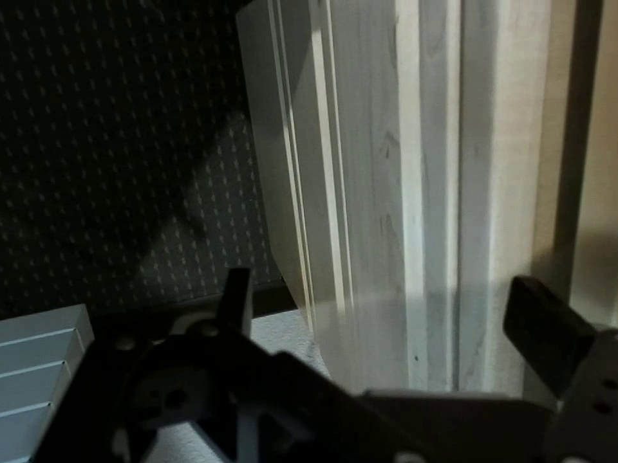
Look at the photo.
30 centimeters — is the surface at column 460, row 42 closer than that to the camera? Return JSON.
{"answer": true}
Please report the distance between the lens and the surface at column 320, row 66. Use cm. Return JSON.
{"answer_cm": 33.6}
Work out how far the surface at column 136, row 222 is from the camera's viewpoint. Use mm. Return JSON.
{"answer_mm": 837}
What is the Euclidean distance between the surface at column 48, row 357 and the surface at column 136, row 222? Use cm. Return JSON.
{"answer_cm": 31.3}
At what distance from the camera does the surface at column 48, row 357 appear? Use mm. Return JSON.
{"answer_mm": 576}
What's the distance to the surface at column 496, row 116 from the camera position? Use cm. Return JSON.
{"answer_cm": 15.6}
